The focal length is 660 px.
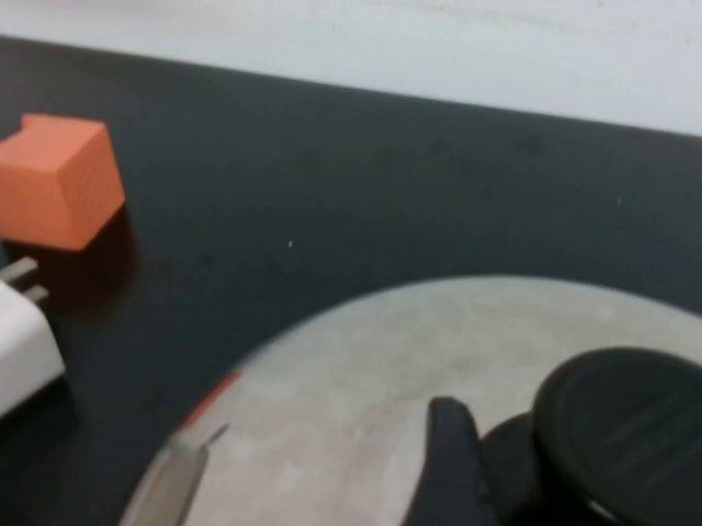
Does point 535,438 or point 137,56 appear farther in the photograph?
point 137,56

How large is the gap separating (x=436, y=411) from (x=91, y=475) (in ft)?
0.341

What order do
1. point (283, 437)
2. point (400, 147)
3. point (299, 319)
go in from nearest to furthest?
1. point (283, 437)
2. point (299, 319)
3. point (400, 147)

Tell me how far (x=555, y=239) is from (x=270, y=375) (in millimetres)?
144

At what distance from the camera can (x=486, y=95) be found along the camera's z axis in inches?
14.60

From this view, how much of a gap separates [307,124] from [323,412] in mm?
205

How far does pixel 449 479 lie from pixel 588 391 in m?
0.033

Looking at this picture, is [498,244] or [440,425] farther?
[498,244]

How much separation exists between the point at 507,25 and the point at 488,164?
9.5 centimetres

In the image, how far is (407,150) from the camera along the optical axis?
312 millimetres

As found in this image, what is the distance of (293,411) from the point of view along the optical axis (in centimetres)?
15.5

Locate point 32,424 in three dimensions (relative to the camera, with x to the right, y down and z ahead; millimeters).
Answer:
(-86, 40, 182)

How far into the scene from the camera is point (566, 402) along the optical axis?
0.350 ft

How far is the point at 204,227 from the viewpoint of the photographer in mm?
257

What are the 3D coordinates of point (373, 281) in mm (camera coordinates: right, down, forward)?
(9, 1, 238)

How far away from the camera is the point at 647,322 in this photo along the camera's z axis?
18.2 cm

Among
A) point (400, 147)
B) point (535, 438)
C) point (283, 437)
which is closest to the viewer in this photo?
point (535, 438)

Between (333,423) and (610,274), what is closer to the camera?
(333,423)

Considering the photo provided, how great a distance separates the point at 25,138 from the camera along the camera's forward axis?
235 mm

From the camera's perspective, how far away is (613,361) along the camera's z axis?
0.115 metres

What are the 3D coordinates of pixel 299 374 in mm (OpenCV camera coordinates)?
(-12, 24, 166)

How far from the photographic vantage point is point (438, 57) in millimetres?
369

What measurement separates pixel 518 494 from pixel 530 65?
293mm
